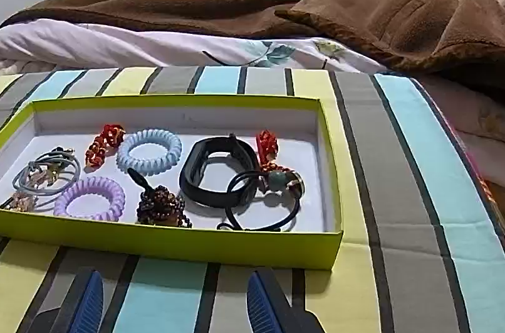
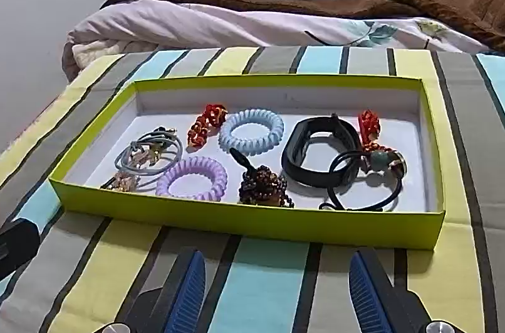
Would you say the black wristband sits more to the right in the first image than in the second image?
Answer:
no
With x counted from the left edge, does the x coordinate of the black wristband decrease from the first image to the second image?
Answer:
no
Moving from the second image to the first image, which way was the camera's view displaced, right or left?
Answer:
right
